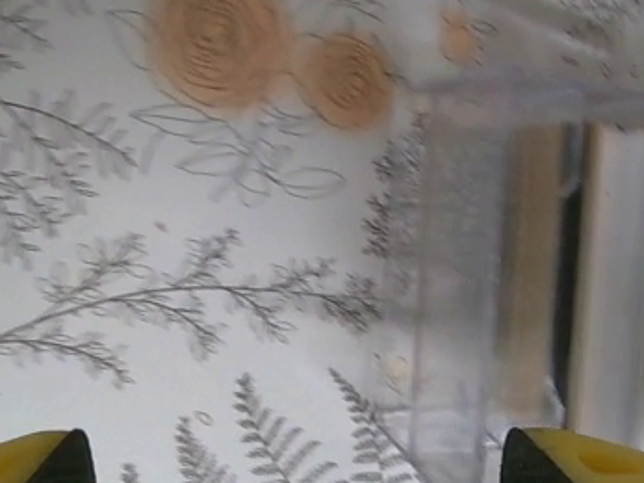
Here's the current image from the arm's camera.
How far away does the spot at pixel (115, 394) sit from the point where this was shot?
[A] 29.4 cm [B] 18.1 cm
[B] 18.1 cm
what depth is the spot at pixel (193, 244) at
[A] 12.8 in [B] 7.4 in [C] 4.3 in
[B] 7.4 in
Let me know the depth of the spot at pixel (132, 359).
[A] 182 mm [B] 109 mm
[A] 182 mm
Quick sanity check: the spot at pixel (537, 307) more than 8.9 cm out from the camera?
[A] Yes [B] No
[A] Yes
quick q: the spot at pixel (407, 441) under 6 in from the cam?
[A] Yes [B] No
[B] No
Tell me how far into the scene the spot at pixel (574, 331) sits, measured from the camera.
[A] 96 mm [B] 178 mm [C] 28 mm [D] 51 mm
[B] 178 mm
